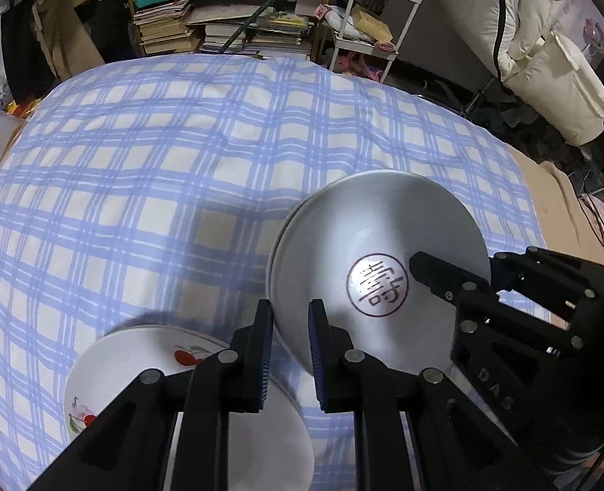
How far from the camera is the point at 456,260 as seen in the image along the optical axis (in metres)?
0.131

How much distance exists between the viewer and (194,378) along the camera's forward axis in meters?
0.064

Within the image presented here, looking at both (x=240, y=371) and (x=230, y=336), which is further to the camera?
(x=230, y=336)

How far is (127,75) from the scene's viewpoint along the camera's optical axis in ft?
0.773

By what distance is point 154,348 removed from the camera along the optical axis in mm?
140

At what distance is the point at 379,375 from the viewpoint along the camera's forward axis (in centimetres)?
6.7

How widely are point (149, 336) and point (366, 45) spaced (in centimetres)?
82.6

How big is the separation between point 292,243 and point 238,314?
8.0 cm

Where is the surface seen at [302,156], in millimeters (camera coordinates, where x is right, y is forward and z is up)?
(1, 225, 81)

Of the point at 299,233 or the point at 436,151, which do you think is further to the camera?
the point at 436,151

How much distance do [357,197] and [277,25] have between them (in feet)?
2.940

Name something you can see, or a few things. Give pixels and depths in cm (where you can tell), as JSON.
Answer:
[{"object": "blue-and-white plaid sheet", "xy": [171, 146], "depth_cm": 20.6}, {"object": "shelf", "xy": [212, 26]}, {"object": "white wire cart", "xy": [374, 18]}]

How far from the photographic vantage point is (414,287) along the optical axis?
154 millimetres

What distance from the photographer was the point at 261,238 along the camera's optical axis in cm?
19.4

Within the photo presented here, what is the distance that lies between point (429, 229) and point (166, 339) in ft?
0.579

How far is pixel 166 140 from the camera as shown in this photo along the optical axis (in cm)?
20.8

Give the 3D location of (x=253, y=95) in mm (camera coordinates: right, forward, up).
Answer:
(-52, 248, 168)

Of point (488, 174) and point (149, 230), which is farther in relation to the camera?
point (488, 174)
